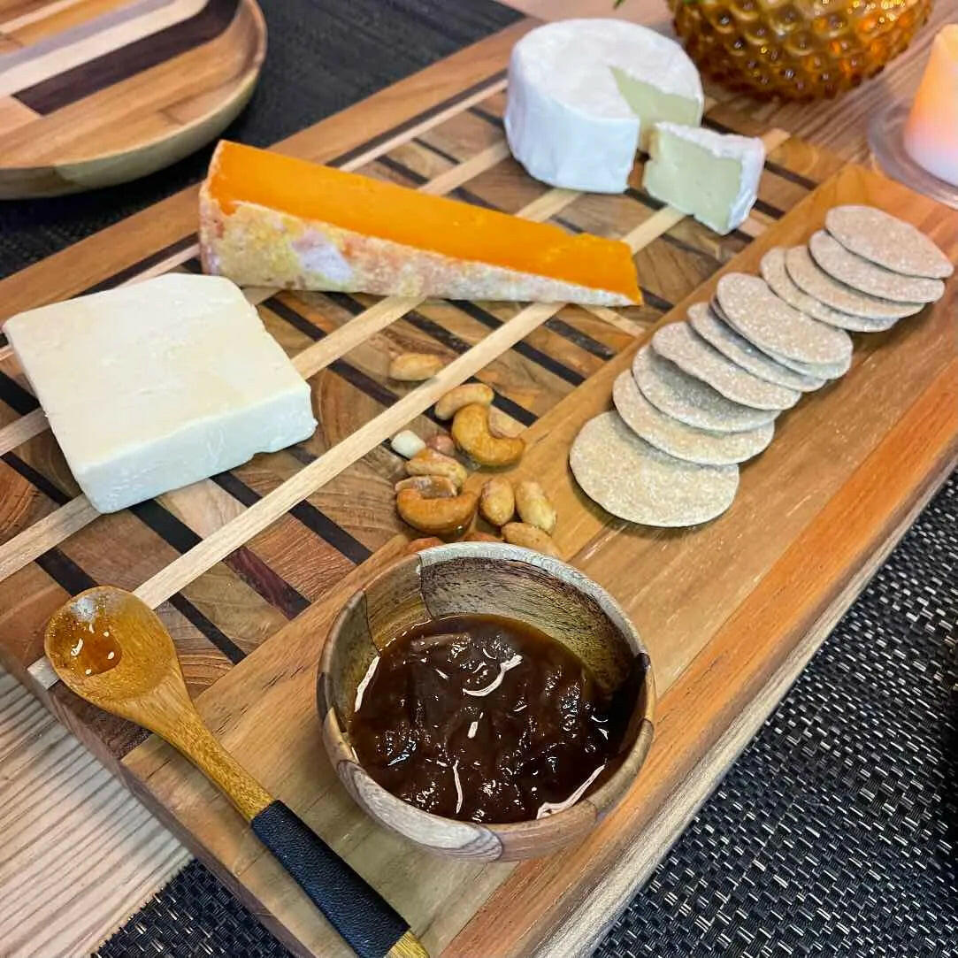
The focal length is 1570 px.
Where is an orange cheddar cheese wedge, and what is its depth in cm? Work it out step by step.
Pixel: (391, 240)
Opposite edges: (199, 205), (636, 281)
Span in the image = √((636 − 199)² + (281 − 205)²) = 444 px
Physical span ≈ 16.7 cm
Distance from the camera = focal length × physical span ÷ span in the image = 1570 × 16.7 ÷ 444 = 59.1 cm
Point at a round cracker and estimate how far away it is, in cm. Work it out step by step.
Pixel: (646, 478)
Opposite edges: (571, 449), (726, 507)
Span in the image = √((726 − 571)² + (507 − 449)²) = 165 px
Physical span ≈ 5.6 cm
Distance from the camera = focal length × physical span ÷ span in the image = 1570 × 5.6 ÷ 165 = 53.3 cm
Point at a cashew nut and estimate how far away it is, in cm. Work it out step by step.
Pixel: (437, 511)
Opposite edges: (395, 507), (474, 516)
Span in the image = √((474 − 395)² + (516 − 507)²) = 80 px
Physical span ≈ 2.6 cm
Distance from the camera = focal length × physical span ÷ span in the image = 1570 × 2.6 ÷ 80 = 51.0 cm
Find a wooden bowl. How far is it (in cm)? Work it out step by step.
Pixel: (504, 597)
Opposite edges: (357, 594), (633, 777)
Span in the image = √((633 − 357)² + (777 − 594)²) = 331 px
Physical span ≈ 9.5 cm
Distance from the camera = focal length × physical span ÷ span in the image = 1570 × 9.5 ÷ 331 = 45.1 cm
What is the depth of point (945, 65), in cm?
65.4
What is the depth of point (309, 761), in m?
0.467
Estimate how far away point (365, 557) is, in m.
0.513
